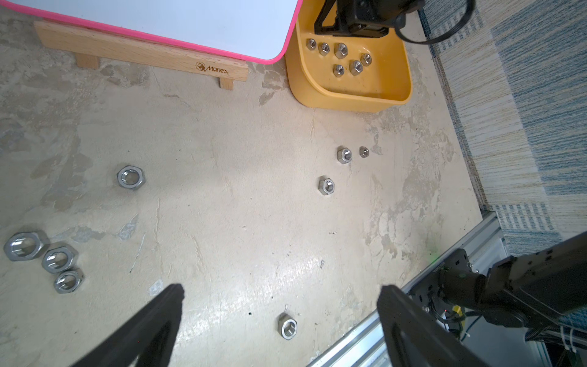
Q: Find the gripper displacement, left-right and up-down in the camera view, that aligns it with the wooden stand located at column 92, row 43.
a) left: 179 millimeters, then up: 107 millimeters
b) right: 179 millimeters, then up: 107 millimeters
c) left: 179 millimeters, then down: 107 millimeters
d) right: 179 millimeters, then down: 107 millimeters
A: a)
Q: Distance, please: fingertips to the larger nut located at column 327, row 185.
a) 142 millimeters
b) 263 millimeters
A: b)
Q: What side-to-side motion aligns the claw with the hex nut located at column 345, row 156?
a) right: 111 millimeters
b) left: 111 millimeters
A: a)
